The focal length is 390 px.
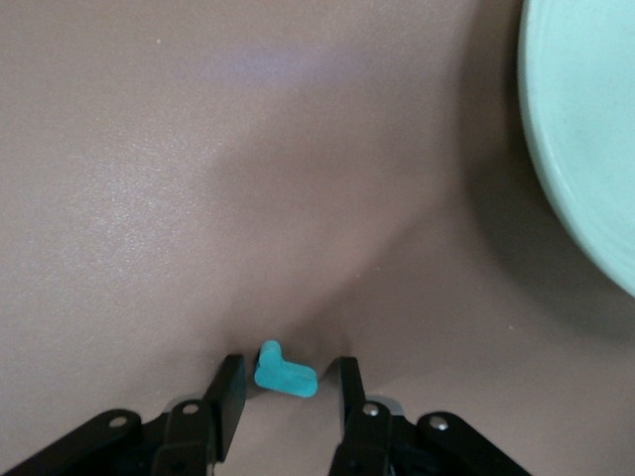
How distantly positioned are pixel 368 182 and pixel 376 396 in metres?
0.089

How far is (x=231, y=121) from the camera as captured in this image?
0.141 m

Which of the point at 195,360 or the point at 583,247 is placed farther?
the point at 195,360

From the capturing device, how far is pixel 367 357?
0.521ft

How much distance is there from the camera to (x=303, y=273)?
152mm

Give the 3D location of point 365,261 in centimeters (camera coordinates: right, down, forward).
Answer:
(1.8, 0.9, 15.2)

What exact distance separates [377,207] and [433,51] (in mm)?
61

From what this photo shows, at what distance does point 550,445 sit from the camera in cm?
17.0

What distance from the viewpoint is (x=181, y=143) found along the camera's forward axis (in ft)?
0.464

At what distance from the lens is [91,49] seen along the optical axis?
135 mm

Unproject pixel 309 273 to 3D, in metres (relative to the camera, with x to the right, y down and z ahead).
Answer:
(-0.004, 0.013, 0.152)

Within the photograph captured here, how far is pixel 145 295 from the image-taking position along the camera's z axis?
0.493 ft

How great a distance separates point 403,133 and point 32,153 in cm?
13.7

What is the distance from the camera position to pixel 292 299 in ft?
0.503

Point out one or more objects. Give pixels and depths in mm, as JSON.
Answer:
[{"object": "green plate", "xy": [586, 148], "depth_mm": 140}]

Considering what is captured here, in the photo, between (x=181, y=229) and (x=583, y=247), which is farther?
(x=181, y=229)

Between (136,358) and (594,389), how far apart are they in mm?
195
